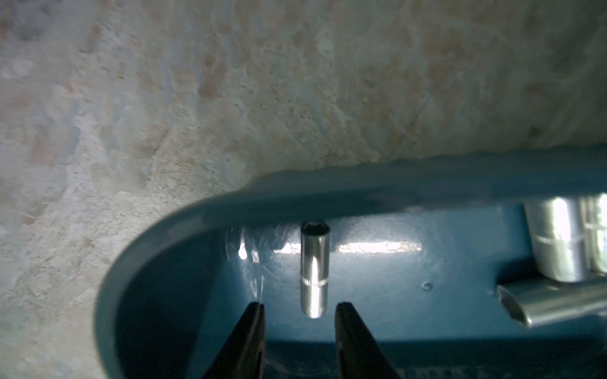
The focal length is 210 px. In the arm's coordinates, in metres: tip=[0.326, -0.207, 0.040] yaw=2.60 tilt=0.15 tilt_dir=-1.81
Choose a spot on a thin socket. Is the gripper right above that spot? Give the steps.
Thin socket: pixel (315, 231)
Going straight down, the gripper lands at: (302, 280)
Error right in the picture: about 0.006 m
Error up in the picture: about 0.026 m
Picture right, in the arm's axes = (cos(yaw), sin(yaw)) = (cos(2.60), sin(2.60)) = (-0.857, 0.516)
Picture up, in the arm's axes = (-sin(yaw), cos(yaw)) = (-0.516, -0.857)
Move = error right * picture right + error up * picture up = 0.006 * (-0.857, 0.516) + 0.026 * (-0.516, -0.857) = (-0.019, -0.019) m
Goal = tip + move = (0.326, -0.207) + (-0.019, -0.019) = (0.307, -0.226) m
Distance to move = sqrt((-0.019)^2 + (-0.019)^2) = 0.027 m
Lined up (within 0.02 m)? 0.027 >= 0.02, so no
